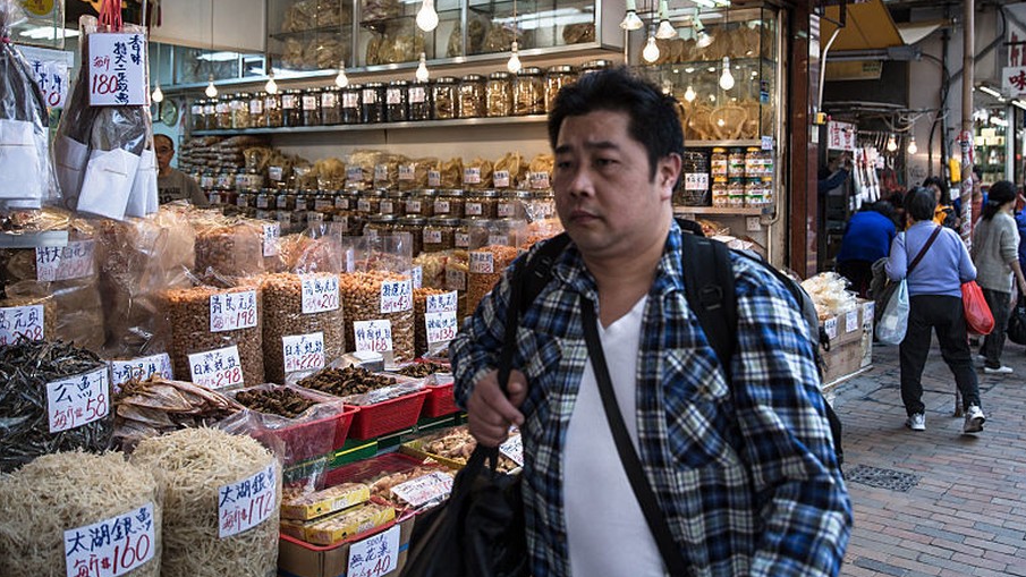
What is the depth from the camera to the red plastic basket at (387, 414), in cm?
320.7
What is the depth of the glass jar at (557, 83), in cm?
786.3
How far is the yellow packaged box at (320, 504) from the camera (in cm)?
268.4
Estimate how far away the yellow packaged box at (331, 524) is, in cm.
256.8
